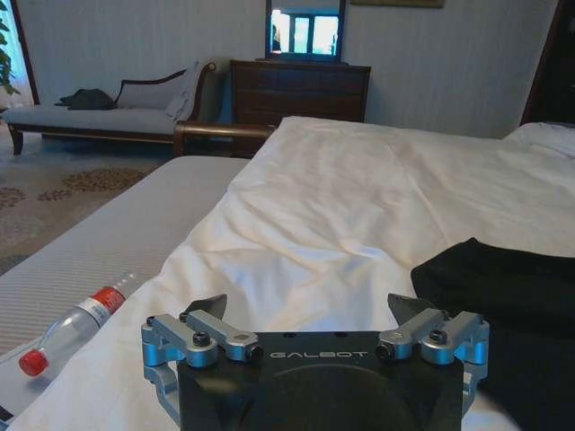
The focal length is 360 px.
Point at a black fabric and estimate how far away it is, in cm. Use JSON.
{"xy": [84, 99], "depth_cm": 317.4}
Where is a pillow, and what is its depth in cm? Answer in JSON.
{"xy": [176, 109], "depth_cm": 293.0}
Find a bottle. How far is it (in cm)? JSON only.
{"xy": [76, 327], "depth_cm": 52.3}
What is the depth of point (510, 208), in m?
0.708
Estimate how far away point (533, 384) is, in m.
0.301
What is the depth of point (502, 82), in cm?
320.5
